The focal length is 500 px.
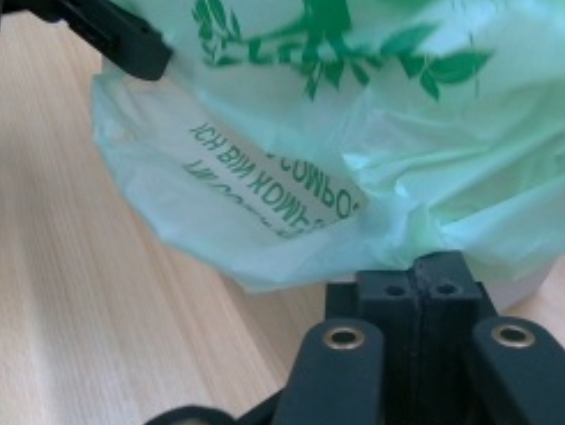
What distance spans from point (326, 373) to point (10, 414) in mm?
207

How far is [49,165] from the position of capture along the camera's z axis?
1.097 ft

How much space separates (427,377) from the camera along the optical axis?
77mm

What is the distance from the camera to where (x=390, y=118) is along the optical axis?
0.337ft

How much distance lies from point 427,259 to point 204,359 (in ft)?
0.527

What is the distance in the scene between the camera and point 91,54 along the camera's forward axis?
1.405 feet

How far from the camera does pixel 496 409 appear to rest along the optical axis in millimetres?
59

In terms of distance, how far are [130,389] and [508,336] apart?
0.191 metres

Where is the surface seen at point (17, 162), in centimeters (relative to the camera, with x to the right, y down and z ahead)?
(-16.3, -3.1, 33.8)

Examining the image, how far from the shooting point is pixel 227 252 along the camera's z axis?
0.524 ft

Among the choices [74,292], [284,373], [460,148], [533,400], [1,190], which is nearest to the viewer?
[533,400]

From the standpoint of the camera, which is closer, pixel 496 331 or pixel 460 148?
pixel 496 331

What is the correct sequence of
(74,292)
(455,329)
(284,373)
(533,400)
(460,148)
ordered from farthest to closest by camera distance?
1. (74,292)
2. (284,373)
3. (460,148)
4. (455,329)
5. (533,400)

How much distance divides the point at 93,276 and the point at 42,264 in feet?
0.098

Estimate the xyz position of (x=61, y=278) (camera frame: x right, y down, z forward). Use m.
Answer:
(-0.110, 0.033, 0.270)

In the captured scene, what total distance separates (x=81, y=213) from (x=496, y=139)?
255 mm

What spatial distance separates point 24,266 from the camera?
0.277 metres

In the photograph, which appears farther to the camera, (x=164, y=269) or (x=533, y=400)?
(x=164, y=269)

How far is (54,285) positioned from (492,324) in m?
0.244

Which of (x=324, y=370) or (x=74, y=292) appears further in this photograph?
(x=74, y=292)

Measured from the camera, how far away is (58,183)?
321mm

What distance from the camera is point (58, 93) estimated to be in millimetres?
392

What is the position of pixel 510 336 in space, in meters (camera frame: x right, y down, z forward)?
(0.032, 0.018, 0.067)
